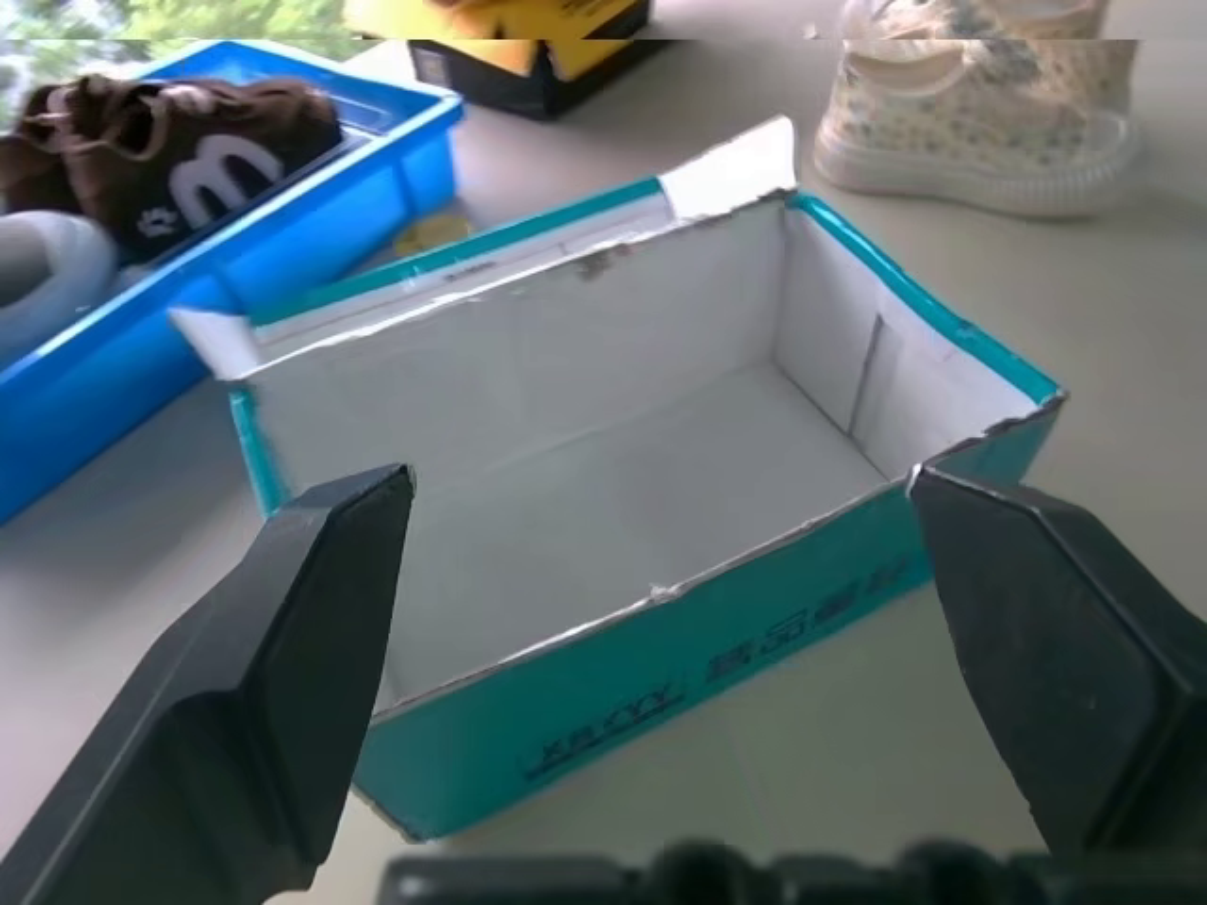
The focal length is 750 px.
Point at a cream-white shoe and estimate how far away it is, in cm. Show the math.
Location: (928, 121)
Edges: (830, 103), (1138, 148)
Apparent size = √((1138 - 830)² + (148 - 103)²) = 311 px
True size ≈ 15.5 cm
Distance from the camera = focal length · true size / apparent size = 750 · 15.5 / 311 = 37.4 cm
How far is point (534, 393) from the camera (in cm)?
28.6
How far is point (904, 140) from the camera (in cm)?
38.5
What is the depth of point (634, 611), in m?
0.163
